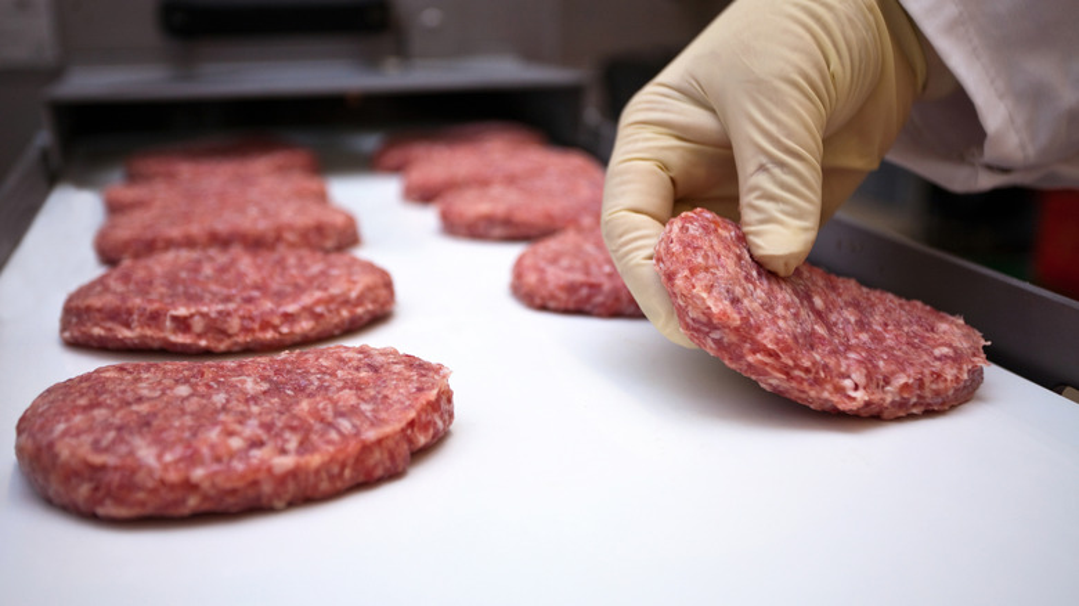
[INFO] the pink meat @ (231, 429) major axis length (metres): 0.115
